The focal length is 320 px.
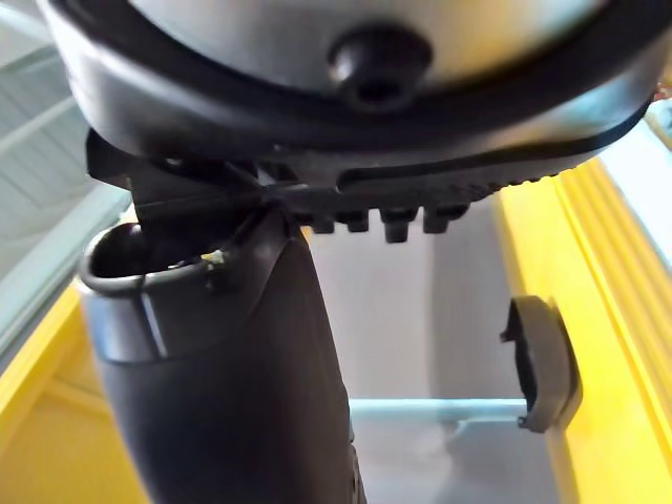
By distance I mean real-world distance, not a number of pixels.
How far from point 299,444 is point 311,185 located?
5.8cm

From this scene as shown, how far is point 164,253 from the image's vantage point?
69mm

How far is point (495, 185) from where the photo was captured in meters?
0.068

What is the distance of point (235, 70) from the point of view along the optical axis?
4.9 centimetres

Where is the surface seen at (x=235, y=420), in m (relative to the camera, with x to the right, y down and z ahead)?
(-0.022, 0.033, 0.064)

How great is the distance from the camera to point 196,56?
0.048 metres

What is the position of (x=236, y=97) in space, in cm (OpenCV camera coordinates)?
(-1.7, -2.5, 5.1)

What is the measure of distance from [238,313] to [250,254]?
0.039 feet

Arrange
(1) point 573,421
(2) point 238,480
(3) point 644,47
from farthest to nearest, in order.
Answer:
(1) point 573,421 → (2) point 238,480 → (3) point 644,47

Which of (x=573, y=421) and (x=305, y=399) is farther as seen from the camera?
(x=573, y=421)

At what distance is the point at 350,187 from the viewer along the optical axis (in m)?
0.065

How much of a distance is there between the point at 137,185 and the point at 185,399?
0.148ft

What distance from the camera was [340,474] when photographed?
3.28 inches

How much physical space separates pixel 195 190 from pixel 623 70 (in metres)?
0.078

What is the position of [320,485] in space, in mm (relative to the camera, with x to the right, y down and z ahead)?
(-6, 56, 77)

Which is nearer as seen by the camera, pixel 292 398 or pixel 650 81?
pixel 650 81

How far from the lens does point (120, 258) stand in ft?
0.221

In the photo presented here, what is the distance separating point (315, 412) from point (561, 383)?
1.123ft

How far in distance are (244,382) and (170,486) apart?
2.7 centimetres

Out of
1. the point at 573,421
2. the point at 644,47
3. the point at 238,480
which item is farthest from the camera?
the point at 573,421

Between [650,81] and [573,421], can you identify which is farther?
[573,421]

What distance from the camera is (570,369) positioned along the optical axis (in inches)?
12.53

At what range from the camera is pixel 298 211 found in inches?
2.96
